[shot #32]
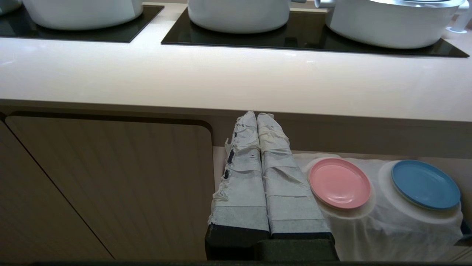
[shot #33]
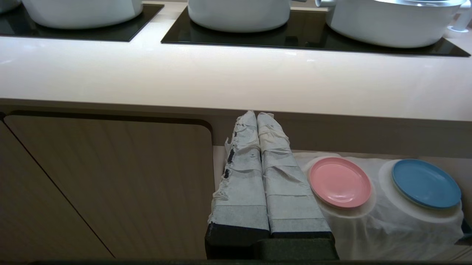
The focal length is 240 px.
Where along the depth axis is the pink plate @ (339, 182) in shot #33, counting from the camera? Around 81.0 centimetres.
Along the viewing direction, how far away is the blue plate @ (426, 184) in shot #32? The blue plate @ (426, 184) in shot #32 sits about 81.9 centimetres away.
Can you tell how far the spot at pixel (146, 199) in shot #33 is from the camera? Approximately 61.8 centimetres.
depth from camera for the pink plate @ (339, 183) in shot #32 Estimated at 81.0 centimetres.
